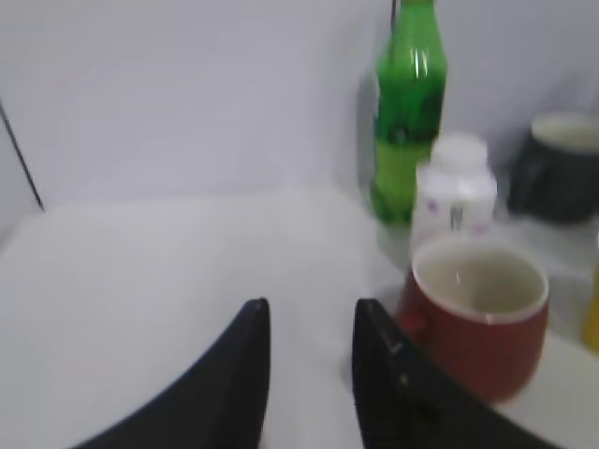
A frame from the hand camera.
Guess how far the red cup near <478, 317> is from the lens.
23.9 centimeters or so.
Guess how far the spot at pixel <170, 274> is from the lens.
39.3 centimeters or so.
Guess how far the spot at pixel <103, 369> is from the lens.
31.7 centimeters or so.
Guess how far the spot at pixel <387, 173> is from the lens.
43.1 centimeters or so.
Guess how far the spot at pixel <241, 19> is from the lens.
42.2 centimeters or so.
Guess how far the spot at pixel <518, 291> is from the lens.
27.3 centimeters or so.
